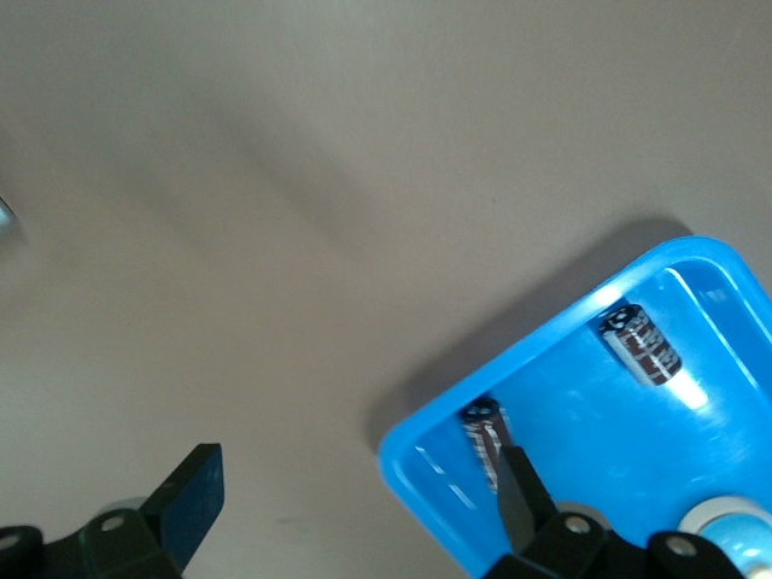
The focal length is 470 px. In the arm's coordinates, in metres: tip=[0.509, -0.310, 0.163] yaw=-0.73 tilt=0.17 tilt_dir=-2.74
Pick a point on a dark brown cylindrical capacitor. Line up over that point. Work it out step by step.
Dark brown cylindrical capacitor: at (629, 331)
Going straight down, the gripper lands at: (392, 325)
Error right in the picture ≈ 0.147 m
Error up in the picture ≈ 0.007 m
Picture right, in the arm's axes = (cos(yaw), sin(yaw)) = (cos(-0.73), sin(-0.73)) = (0.745, -0.667)
Picture up, in the arm's axes = (-sin(yaw), cos(yaw)) = (0.667, 0.745)
Move = error right × picture right + error up × picture up = 0.147 × (0.745, -0.667) + 0.007 × (0.667, 0.745) = (0.114, -0.093) m
Target = tip + move = (0.509, -0.310) + (0.114, -0.093) = (0.623, -0.403) m
Distance to move = √(0.114² + (-0.093)²) = 0.147 m
Lined up to begin with (within 0.02 m)? 0.147 ≥ 0.02, so no
